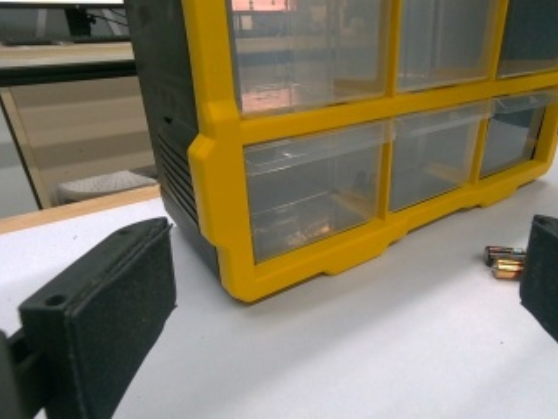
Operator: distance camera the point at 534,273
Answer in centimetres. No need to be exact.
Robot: 8 centimetres
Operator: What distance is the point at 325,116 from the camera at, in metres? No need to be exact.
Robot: 0.23 metres
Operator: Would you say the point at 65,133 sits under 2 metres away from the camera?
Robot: yes
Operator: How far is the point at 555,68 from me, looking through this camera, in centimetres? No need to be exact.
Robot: 36 centimetres
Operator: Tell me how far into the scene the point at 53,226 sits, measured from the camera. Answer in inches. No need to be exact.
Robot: 15 inches
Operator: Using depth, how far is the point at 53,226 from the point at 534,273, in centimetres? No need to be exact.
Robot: 40 centimetres
